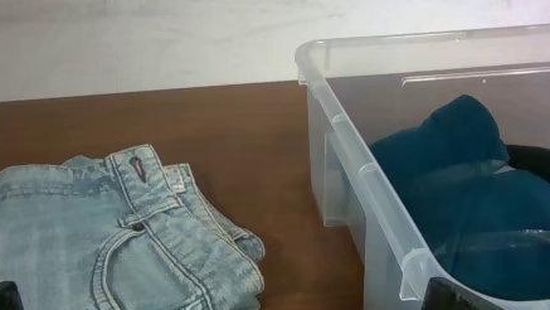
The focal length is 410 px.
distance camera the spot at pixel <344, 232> About 35.9 cm from the camera.
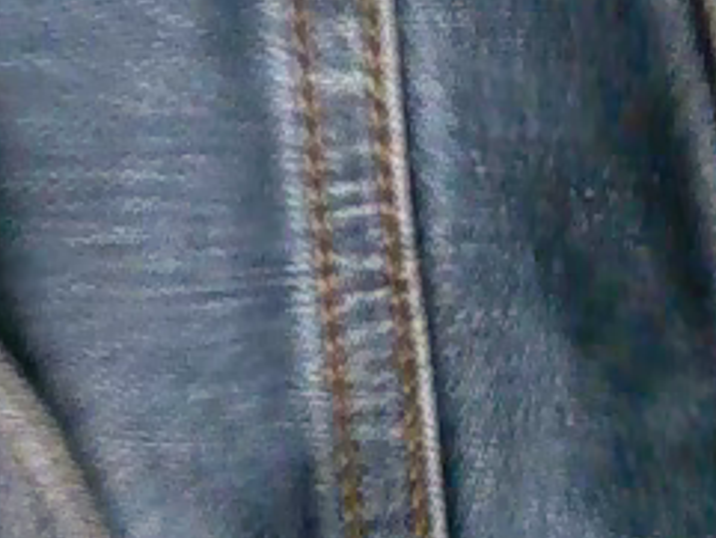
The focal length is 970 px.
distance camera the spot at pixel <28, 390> About 16.0 cm from the camera.
